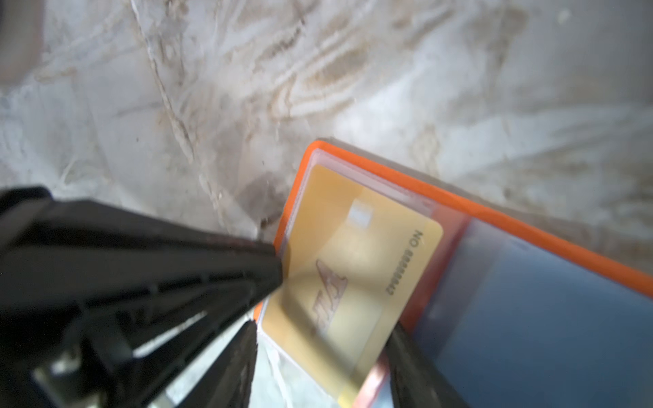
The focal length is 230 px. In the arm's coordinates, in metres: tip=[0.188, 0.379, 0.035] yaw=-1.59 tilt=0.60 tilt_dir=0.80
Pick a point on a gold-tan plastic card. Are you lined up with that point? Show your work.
Gold-tan plastic card: at (353, 282)
Spot straight below the gripper: (324, 327)
Error right in the image ~ 0.013 m
Error up in the image ~ 0.021 m
Image right, in the arm's axes = (cos(yaw), sin(yaw)) = (cos(-1.59), sin(-1.59)) = (-0.019, -1.000)
Image up, in the arm's axes = (-sin(yaw), cos(yaw)) = (1.000, -0.019)
Move = error right * image right + error up * image up = 0.013 * (-0.019, -1.000) + 0.021 * (1.000, -0.019) = (0.021, -0.013) m
Target = tip + move = (0.188, 0.379) + (0.021, -0.013) = (0.209, 0.366) m
Distance to move = sqrt(0.021**2 + (-0.013)**2) = 0.025 m
Lined up (within 0.02 m)? 0.025 >= 0.02, so no
